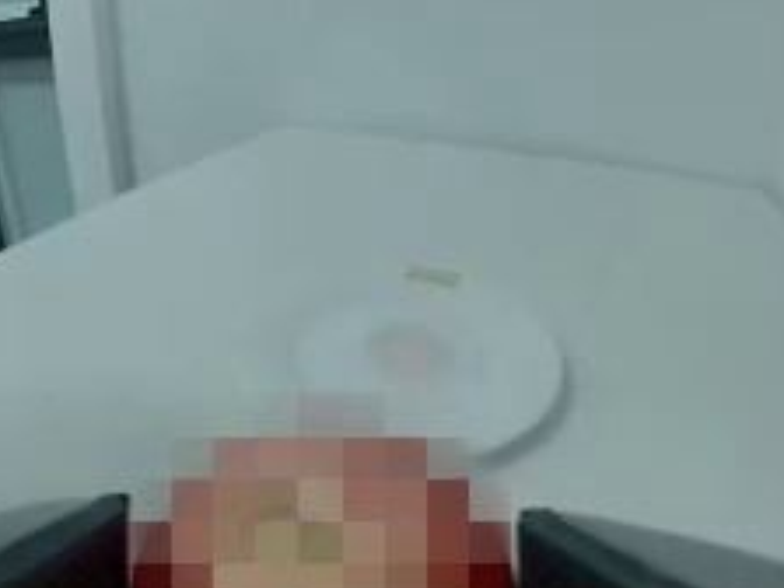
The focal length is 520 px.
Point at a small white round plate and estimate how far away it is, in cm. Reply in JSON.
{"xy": [467, 365], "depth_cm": 23.6}
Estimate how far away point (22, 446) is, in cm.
19.5
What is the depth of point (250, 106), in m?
0.719
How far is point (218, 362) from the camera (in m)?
0.248
